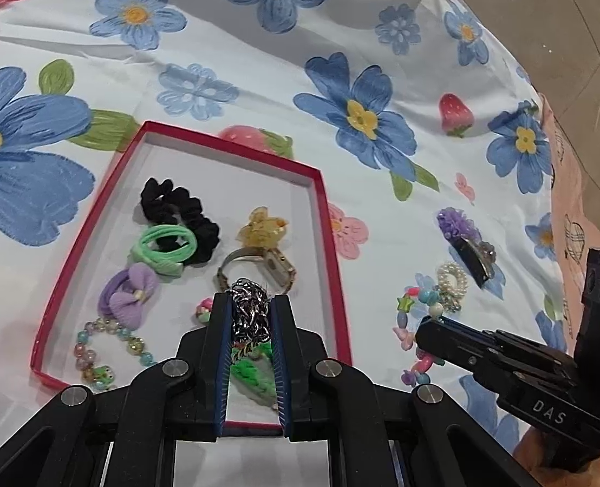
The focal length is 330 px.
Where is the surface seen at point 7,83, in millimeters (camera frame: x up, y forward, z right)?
(184, 238, -332)

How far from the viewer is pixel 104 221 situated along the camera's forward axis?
24.5 centimetres

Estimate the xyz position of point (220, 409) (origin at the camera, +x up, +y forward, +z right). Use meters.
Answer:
(-0.039, 0.069, -0.017)

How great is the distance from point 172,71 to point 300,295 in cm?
34.2

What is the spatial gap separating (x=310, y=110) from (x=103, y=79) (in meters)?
0.322

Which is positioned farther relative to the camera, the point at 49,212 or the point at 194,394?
the point at 49,212

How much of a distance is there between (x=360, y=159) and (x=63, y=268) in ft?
1.439

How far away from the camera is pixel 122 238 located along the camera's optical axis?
0.248 metres

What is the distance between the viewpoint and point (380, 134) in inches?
23.90

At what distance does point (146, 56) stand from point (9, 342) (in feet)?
1.291

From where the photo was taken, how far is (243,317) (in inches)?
4.86

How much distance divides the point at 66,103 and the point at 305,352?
1.217 ft

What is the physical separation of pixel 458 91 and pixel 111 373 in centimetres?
83.4

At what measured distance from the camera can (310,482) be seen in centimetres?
17.0

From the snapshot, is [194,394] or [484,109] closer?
[194,394]

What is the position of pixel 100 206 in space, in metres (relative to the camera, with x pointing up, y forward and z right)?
(0.029, 0.239, -0.163)

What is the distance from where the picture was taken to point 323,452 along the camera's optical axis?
0.184 m

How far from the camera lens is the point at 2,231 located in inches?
7.07

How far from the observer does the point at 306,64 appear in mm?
533

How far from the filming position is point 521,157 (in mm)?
733

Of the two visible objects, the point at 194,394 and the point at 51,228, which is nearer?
the point at 194,394

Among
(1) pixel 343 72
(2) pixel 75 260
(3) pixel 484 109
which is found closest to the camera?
(2) pixel 75 260

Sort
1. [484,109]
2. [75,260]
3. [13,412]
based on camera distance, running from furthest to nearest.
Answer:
1. [484,109]
2. [75,260]
3. [13,412]
